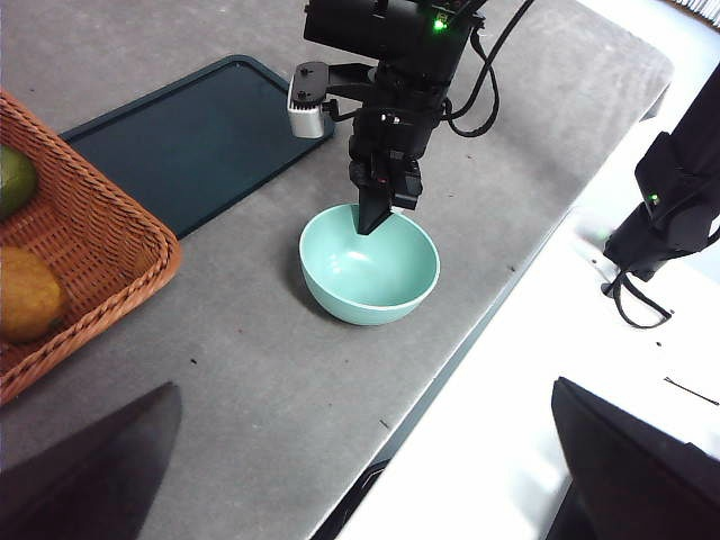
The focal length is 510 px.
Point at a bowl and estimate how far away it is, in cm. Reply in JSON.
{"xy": [369, 264], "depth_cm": 48.3}
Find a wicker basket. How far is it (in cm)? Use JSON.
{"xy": [102, 253], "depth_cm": 42.2}
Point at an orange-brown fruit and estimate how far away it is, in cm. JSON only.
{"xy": [26, 295], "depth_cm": 34.8}
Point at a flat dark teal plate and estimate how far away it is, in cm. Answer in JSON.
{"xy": [201, 134], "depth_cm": 53.5}
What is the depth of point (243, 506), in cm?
35.3
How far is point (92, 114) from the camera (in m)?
0.522
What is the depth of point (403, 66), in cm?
37.0
